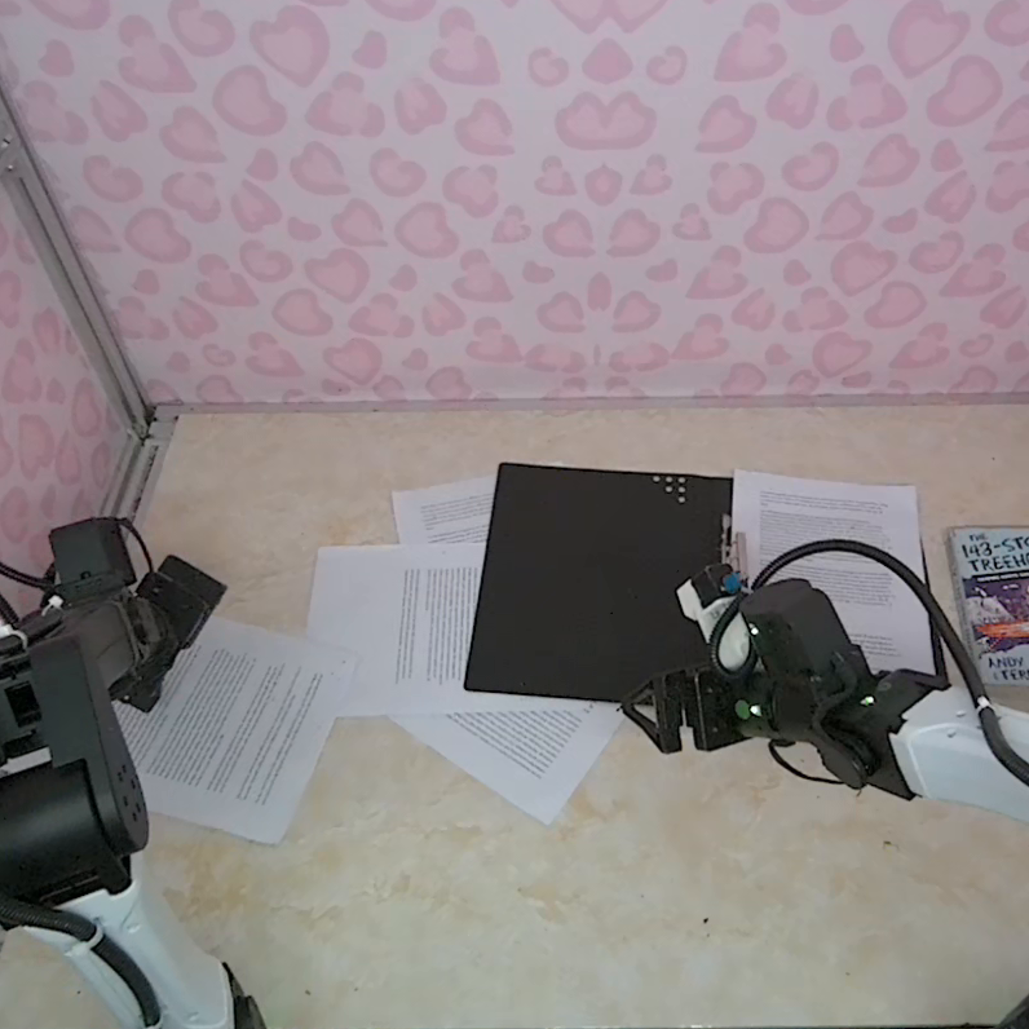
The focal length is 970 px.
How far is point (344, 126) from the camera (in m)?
0.987
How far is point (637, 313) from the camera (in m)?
1.167
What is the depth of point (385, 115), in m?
0.978
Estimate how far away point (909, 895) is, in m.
0.848
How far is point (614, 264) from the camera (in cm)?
111.2
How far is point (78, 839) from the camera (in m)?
0.497
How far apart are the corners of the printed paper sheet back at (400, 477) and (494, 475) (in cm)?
11.3
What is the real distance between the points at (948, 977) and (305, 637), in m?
0.685
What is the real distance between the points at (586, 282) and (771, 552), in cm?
37.7
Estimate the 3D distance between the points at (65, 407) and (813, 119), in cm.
88.9
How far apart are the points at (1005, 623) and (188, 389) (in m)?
1.011
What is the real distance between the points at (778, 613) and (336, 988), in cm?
49.0
